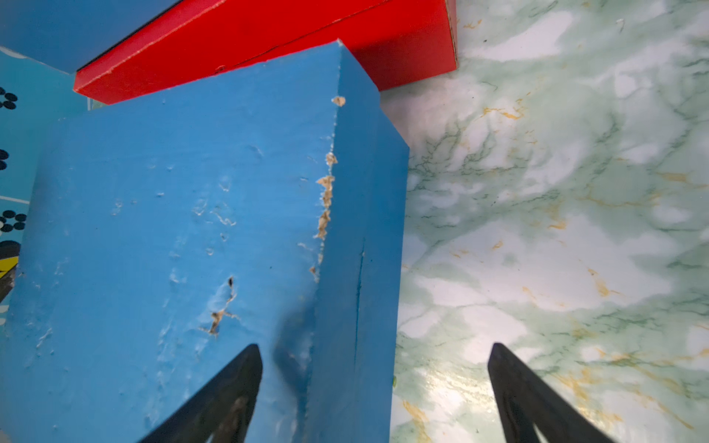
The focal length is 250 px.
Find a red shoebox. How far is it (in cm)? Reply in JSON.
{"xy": [210, 37], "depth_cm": 17.7}
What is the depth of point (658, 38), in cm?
15.4
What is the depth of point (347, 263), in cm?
12.5
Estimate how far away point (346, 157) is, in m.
0.12
